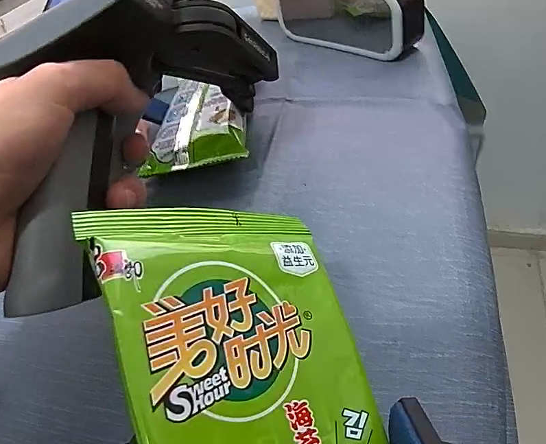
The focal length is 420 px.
Please compare the point at (195, 127) and the point at (331, 24) and say which is nearer to the camera. Answer in a sentence.
From the camera's viewpoint, the closer of the point at (195, 127) and the point at (331, 24) is the point at (195, 127).
what is distance of the point at (472, 377) to the camera
Answer in a sentence.
The distance between the lens and the point at (472, 377) is 6.6 inches.
From the camera's viewpoint, is the point at (392, 70) closer in than the point at (143, 409)? (Y/N)
N.
Work out whether the point at (476, 344) or the point at (479, 52) is the more distant one. Answer in a sentence.
Of the pair the point at (476, 344) and the point at (479, 52), the one farther out is the point at (479, 52).
Q: distance between the point at (476, 344) and the point at (472, 377)? Answer in a sentence.
The 3D distance between the point at (476, 344) and the point at (472, 377) comes to 0.7 inches.
